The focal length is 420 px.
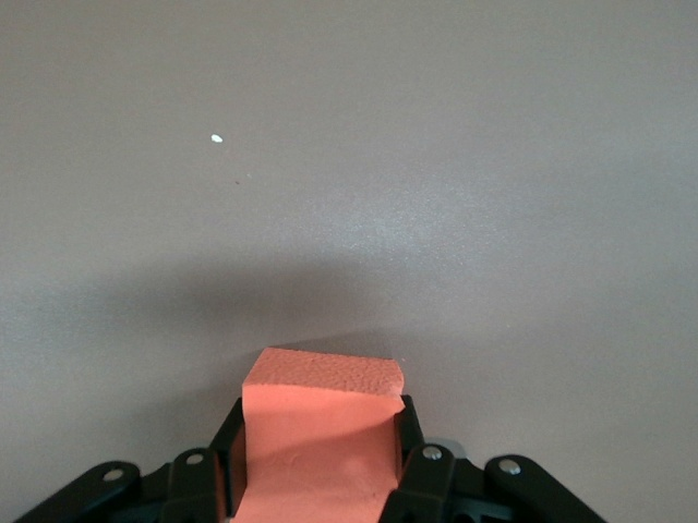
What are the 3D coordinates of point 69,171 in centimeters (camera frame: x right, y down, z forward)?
(-12.8, -4.1, 18.9)

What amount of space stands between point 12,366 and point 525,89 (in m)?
0.269

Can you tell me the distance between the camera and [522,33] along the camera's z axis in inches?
8.01

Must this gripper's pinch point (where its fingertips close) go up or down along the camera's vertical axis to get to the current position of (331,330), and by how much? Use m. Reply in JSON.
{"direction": "up", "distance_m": 0.029}

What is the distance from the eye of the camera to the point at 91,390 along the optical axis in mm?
188

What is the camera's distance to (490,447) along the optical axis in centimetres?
19.9

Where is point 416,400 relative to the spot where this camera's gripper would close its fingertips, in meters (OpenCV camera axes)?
(0.041, 0.005, 0.033)

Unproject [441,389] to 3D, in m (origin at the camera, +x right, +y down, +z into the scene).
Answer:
(0.042, 0.059, 0.198)

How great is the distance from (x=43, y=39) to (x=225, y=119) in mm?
88

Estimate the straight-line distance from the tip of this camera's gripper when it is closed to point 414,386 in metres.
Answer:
0.052

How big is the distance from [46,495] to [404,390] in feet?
0.545

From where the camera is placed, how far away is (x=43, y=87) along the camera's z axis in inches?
7.44

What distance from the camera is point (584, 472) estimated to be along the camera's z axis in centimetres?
20.2

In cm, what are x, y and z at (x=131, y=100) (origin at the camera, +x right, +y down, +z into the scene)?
(-10.1, -7.4, 19.1)

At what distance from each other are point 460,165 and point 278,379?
128 millimetres

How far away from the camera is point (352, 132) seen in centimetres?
19.7

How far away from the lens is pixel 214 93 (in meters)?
0.194

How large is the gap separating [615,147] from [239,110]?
0.182 m

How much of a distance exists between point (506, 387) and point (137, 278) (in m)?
0.178

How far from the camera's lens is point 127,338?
189 mm

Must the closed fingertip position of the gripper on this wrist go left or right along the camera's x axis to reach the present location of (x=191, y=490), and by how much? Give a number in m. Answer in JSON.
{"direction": "left", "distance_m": 0.027}

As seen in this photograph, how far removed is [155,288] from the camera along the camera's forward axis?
19.0 cm
